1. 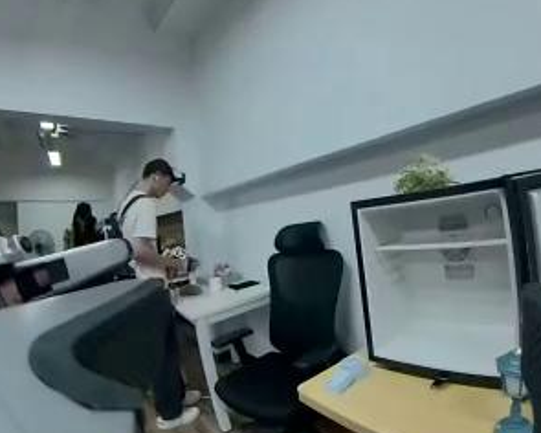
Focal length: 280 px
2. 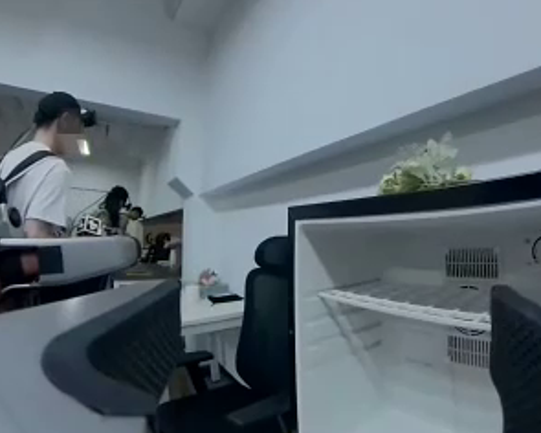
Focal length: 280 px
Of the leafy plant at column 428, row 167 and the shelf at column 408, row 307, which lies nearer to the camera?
shelf
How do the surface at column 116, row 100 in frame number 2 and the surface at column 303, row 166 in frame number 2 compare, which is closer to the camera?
surface at column 303, row 166 in frame number 2
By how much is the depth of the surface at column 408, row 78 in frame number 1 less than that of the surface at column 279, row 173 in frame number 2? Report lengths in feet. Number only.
1.8
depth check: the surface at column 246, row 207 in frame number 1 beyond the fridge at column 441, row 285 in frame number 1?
yes
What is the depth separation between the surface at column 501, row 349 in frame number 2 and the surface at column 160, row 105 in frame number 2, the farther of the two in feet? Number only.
7.6
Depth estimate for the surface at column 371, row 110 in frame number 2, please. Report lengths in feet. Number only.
2.6
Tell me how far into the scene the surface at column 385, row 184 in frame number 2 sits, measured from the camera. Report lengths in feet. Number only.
1.6
